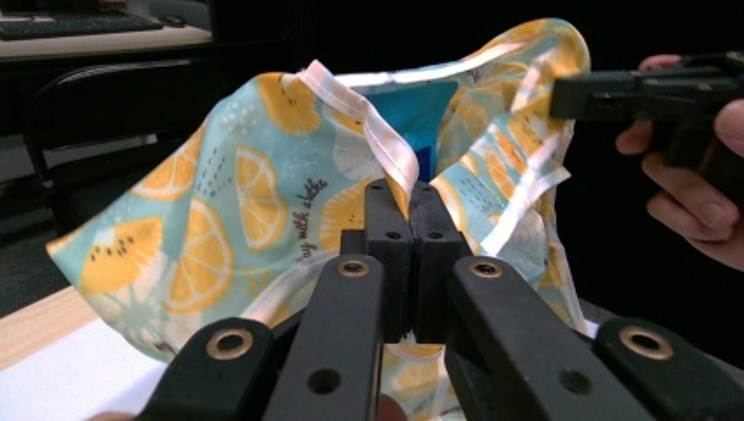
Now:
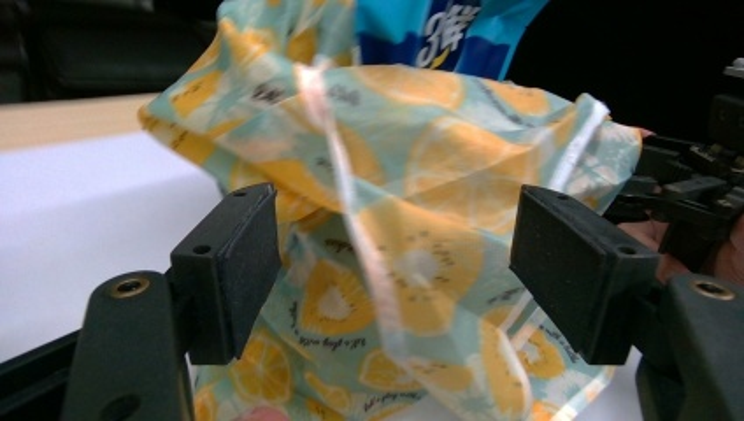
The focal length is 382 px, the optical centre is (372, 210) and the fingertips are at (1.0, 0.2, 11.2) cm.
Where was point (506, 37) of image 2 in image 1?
[422, 142]
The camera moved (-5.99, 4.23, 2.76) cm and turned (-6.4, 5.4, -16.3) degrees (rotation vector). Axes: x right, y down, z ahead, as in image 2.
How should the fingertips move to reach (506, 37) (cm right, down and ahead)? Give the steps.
In image 1: (422, 142)
Lens distortion: small
Corrected for the turn = (422, 142) rotated by (6.4, -5.4, 16.3) degrees = (410, 110)
Parallax in x = 410 − 506 = -96 px
Pixels from centre = 410 − 372 = 38 px
Depth = (focal length × move right − pixels from centre × move ahead) ÷ parallax = (382 × (-5.99) − 38 × 2.76) ÷ (-96) = (-2288.18 − 104.88) ÷ (-96) = -2393.06 ÷ (-96) = 24.9 cm
Right of the camera ≈ 8.9 cm
Down from the camera ≈ -11.4 cm
From the fingertips = (right, down, depth) − fingertips = (8.9, -11.4, 24.9) − (1.0, 0.2, 11.2) = (7.9, -11.6, 13.7) cm
Is that point where the fingertips would close? no
